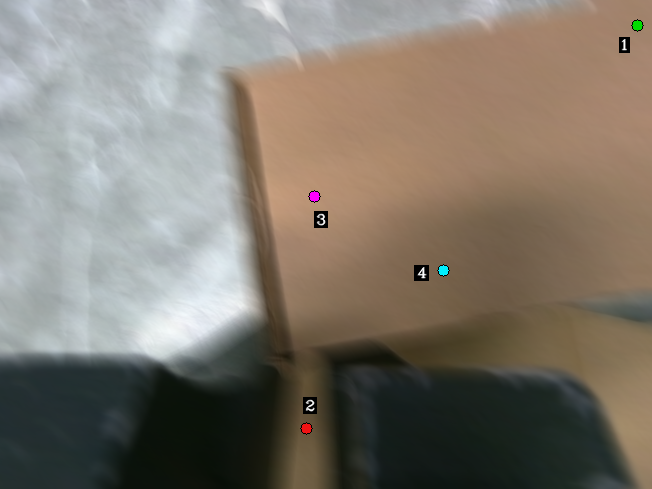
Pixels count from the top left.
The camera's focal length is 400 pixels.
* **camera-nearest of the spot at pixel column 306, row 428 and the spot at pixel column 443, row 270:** The spot at pixel column 443, row 270.
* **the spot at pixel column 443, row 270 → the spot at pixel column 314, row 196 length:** 29 mm.
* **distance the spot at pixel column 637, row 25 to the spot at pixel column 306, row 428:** 167 mm.
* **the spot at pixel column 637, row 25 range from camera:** 81 mm.
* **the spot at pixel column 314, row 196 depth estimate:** 80 mm.
